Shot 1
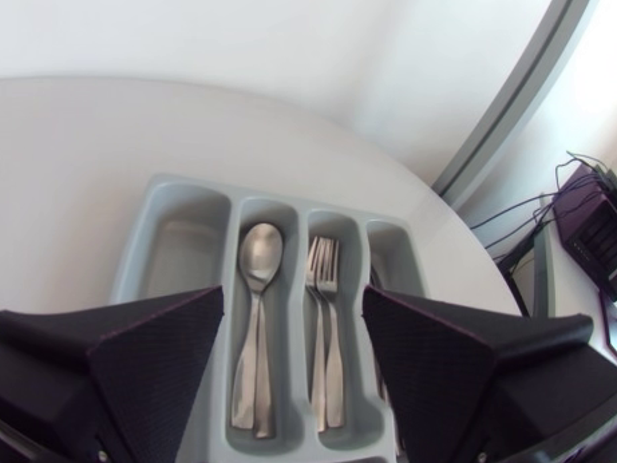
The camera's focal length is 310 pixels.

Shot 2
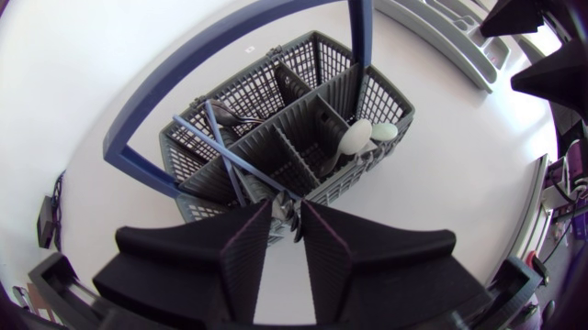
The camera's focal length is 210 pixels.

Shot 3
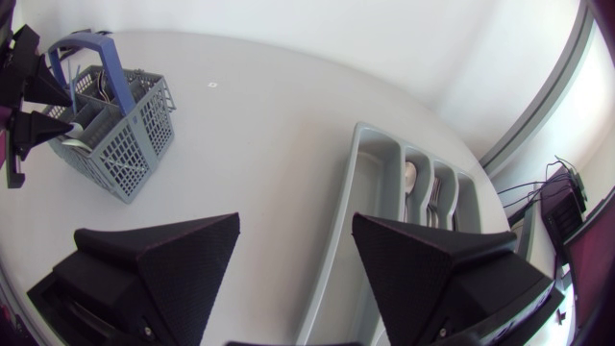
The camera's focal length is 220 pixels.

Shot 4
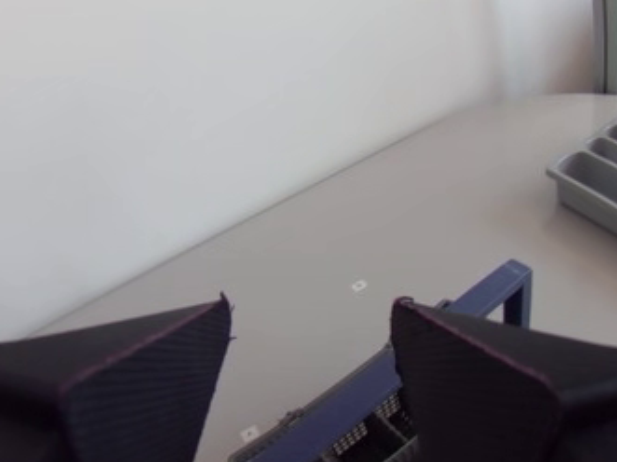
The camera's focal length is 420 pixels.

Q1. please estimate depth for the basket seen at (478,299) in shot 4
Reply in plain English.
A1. The range from the camera to the basket seen at (478,299) in shot 4 is 21.4 cm.

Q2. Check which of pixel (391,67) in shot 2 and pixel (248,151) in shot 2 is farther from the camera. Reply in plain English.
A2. Out of pixel (391,67) in shot 2 and pixel (248,151) in shot 2, the one further from the camera is pixel (391,67) in shot 2.

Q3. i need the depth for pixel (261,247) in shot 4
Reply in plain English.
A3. Measured from the camera, pixel (261,247) in shot 4 is 66.5 cm away.

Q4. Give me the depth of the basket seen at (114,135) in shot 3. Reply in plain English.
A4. From the lens, the basket seen at (114,135) in shot 3 is about 17.5 cm away.

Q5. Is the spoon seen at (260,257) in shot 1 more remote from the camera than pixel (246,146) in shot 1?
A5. Nope

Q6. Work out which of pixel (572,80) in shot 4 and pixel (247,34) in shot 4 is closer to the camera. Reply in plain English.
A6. Checking pixel (572,80) in shot 4 against pixel (247,34) in shot 4, the one with less depth is pixel (247,34) in shot 4.

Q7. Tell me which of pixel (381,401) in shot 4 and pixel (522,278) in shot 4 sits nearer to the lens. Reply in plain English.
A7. Of pixel (381,401) in shot 4 and pixel (522,278) in shot 4, the lower depth value goes to pixel (381,401) in shot 4.

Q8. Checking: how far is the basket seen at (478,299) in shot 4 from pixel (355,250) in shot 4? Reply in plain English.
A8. The estimated distance from pixel (355,250) in shot 4 to the basket seen at (478,299) in shot 4 is 38.7 cm.

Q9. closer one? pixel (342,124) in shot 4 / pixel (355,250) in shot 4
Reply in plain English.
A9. Depth-wise, of pixel (342,124) in shot 4 and pixel (355,250) in shot 4, the nearer is pixel (355,250) in shot 4.

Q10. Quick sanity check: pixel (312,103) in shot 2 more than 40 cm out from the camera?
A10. Nope

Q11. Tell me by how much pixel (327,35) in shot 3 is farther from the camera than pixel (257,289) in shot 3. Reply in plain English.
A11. Measured from the camera, pixel (327,35) in shot 3 sits behind pixel (257,289) in shot 3 by 33.2 cm.

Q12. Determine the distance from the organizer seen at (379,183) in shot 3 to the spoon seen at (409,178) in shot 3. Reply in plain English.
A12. The vector from the organizer seen at (379,183) in shot 3 to the spoon seen at (409,178) in shot 3 has a length of 5.8 cm.

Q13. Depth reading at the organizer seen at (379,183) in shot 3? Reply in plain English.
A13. The distance between the lens and the organizer seen at (379,183) in shot 3 is 35.1 cm.

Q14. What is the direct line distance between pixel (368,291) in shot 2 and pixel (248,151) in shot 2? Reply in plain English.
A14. Going straight from pixel (368,291) in shot 2 to pixel (248,151) in shot 2 covers 18.0 cm.

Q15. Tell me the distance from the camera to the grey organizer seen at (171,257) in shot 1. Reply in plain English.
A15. From where the picture was taken, the grey organizer seen at (171,257) in shot 1 is about 27.7 cm away.

